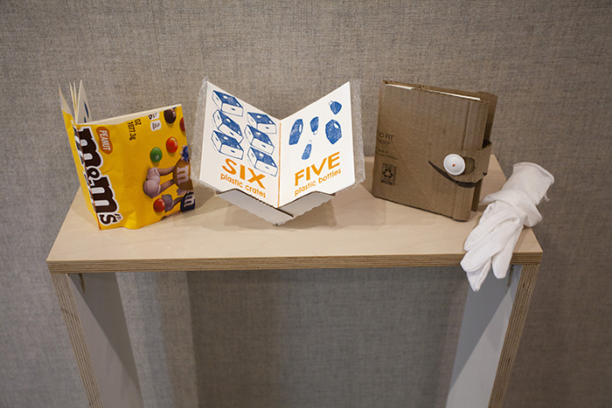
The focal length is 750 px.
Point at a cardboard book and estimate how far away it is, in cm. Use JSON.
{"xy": [276, 153], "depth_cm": 118.4}
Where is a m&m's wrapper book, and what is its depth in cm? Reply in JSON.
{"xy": [129, 163], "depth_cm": 108.9}
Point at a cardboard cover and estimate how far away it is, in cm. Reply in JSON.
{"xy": [428, 146], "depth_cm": 112.5}
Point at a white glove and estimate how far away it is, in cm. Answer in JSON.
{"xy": [504, 222], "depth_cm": 109.9}
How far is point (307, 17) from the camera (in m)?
1.25
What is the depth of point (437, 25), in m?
1.26
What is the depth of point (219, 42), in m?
1.26
